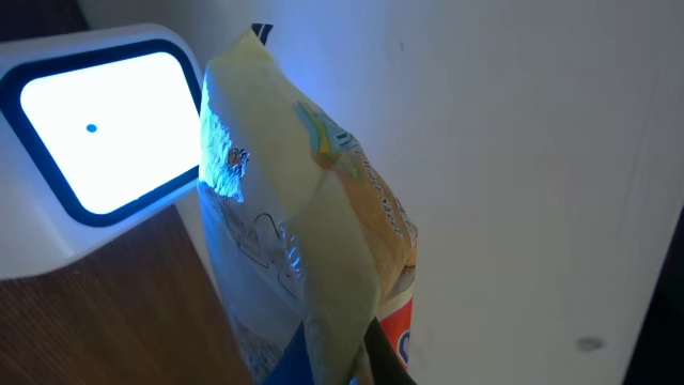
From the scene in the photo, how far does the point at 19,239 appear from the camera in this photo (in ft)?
0.473

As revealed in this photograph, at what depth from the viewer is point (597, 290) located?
268mm

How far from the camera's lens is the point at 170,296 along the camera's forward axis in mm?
302

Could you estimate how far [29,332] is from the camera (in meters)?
0.194

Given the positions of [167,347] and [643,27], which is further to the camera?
[167,347]

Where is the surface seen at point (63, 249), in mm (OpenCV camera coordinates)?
(-124, 26, 154)

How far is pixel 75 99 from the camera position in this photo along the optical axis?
15.1 cm

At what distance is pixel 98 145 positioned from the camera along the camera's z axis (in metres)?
0.160

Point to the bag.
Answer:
(290,235)

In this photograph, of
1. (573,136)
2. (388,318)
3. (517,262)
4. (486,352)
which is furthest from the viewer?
(486,352)

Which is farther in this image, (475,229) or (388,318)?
(475,229)

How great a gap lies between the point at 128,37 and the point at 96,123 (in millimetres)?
46

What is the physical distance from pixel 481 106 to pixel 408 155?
5.7 centimetres

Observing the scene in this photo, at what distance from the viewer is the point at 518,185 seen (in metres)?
0.240

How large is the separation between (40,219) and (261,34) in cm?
15.8

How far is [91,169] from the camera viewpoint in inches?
6.22

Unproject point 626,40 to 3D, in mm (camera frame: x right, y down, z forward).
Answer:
(158, -83, 189)

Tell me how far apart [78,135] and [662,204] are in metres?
0.340
